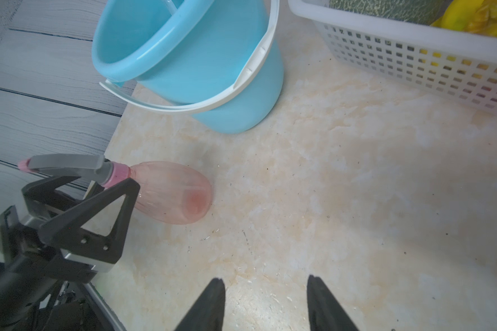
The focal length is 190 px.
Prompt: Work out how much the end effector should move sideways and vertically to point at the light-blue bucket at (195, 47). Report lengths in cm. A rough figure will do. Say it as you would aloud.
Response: six centimetres to the left, eleven centimetres up

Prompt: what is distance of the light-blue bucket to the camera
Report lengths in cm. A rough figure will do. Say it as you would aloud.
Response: seventeen centimetres

